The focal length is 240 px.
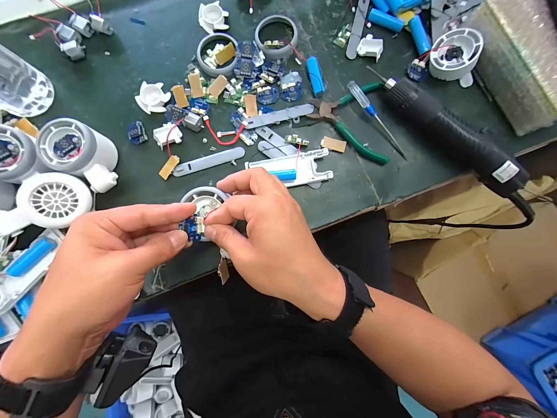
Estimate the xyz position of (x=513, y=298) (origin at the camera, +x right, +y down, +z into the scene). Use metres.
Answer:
(0.615, 0.234, 0.627)

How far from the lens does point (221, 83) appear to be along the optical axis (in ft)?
1.056

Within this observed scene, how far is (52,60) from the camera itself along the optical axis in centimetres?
32.6

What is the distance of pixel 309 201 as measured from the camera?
12.36 inches

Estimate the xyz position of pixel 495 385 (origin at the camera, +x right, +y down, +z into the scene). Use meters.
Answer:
(0.208, 0.169, 0.230)

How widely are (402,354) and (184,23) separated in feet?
1.614

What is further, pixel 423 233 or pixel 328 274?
pixel 423 233

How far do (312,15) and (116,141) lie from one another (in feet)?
1.050

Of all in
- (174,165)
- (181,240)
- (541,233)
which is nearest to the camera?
(181,240)

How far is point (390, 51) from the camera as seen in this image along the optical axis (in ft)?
1.104

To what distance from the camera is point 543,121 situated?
0.286m

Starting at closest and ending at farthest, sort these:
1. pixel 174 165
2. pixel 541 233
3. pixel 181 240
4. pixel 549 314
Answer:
pixel 181 240, pixel 174 165, pixel 549 314, pixel 541 233

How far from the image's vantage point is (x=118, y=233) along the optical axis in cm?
20.6

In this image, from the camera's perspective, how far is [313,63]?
0.315 m

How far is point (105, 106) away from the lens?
321mm

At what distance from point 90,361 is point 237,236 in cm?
15.5

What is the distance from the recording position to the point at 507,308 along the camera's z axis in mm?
636

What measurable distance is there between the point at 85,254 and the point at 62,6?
0.356m

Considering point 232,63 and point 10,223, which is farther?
point 232,63

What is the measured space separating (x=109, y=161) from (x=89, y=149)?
0.039m

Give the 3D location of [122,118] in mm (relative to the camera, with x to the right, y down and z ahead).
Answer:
(-208, -121, 321)

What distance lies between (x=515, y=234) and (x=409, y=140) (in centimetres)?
83.0

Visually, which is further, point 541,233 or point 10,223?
point 541,233
